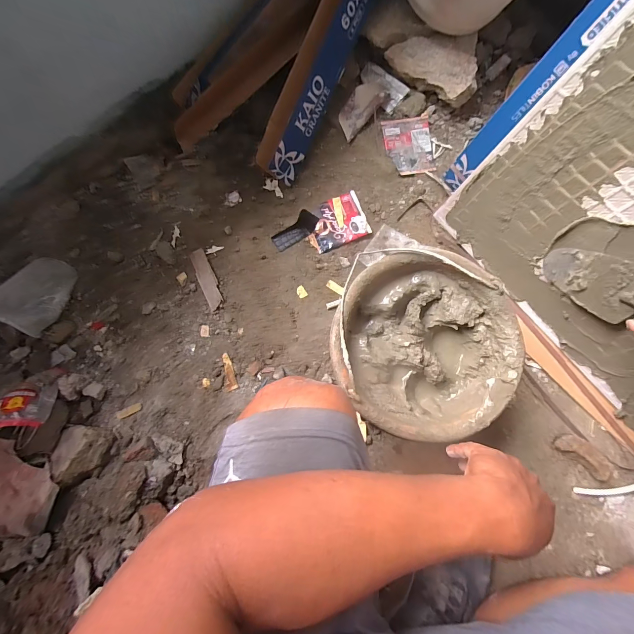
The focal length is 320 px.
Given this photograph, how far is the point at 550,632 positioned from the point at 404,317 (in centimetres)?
35.2

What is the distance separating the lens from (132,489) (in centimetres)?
52.3

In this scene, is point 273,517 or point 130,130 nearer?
point 273,517

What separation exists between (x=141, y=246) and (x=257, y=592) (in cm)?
63.2

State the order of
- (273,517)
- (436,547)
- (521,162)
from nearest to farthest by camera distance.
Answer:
(273,517) < (436,547) < (521,162)

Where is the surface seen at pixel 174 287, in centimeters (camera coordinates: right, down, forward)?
(-27.7, -5.7, 62.4)

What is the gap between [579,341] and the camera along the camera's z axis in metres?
0.550

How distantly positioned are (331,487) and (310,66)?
2.074 feet

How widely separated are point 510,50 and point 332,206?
0.481m

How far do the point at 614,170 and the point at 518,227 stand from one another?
13.4cm

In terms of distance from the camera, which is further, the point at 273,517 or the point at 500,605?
the point at 500,605

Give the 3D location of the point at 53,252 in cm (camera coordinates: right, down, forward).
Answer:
(-53.0, -13.0, 64.6)

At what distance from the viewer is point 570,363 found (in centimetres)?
57.9

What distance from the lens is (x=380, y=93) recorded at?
0.618m

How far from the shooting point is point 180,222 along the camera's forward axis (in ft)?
2.138

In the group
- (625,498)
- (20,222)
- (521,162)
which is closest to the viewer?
(521,162)

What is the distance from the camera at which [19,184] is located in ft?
1.870

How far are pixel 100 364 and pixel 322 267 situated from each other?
473 millimetres

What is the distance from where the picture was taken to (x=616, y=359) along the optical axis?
1.727ft

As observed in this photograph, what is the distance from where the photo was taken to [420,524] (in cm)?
22.5

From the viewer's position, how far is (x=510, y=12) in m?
0.643

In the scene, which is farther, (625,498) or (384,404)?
(625,498)

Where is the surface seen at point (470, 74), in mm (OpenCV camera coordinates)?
(279, -442, 585)
